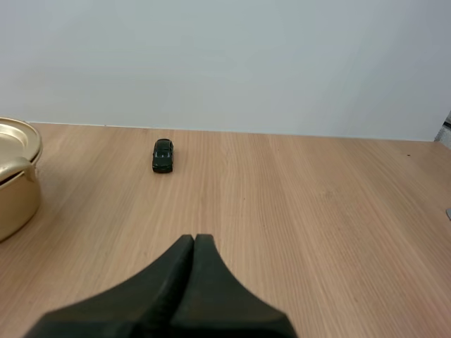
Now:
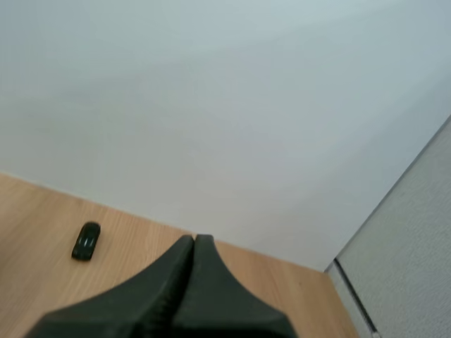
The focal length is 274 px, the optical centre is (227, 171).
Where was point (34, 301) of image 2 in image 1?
[132, 208]
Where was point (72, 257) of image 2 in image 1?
[155, 171]
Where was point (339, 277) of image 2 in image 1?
out of view
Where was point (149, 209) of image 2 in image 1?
[214, 120]
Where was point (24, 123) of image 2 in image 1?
[67, 61]
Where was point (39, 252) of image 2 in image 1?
[123, 173]
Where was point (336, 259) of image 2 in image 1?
[446, 123]
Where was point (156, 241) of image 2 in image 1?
[232, 147]
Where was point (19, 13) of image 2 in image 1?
out of view
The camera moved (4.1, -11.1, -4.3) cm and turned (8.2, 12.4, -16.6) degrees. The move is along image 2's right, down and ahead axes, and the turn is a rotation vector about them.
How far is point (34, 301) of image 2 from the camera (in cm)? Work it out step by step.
Match in image 1: (132, 208)
Lens distortion: small
With the camera's turn undone = (132, 208) rotated by (-8.2, -12.4, 16.6) degrees = (42, 213)
Disparity in y = 213 - 301 = -88 px
Pixels from centre = 213 - 171 = 42 px
Depth = (focal length · move down - pixels from centre · move ahead) / disparity = (274 · (-11.1) - 42 · (-4.3)) / (-88) = (-3041.4 - (-180.6)) / (-88) = -2860.8 / (-88) = 32.5 cm
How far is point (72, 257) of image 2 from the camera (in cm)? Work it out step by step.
Match in image 1: (155, 171)
Lens distortion: small
With the camera's turn undone = (155, 171) rotated by (-8.2, -12.4, 16.6) degrees = (84, 180)
Disparity in y = 180 - 257 = -77 px
Pixels from centre = 180 - 171 = 9 px
Depth = (focal length · move down - pixels from centre · move ahead) / disparity = (274 · (-11.1) - 9 · (-4.3)) / (-77) = (-3041.4 - (-38.7)) / (-77) = -3002.7 / (-77) = 39.0 cm
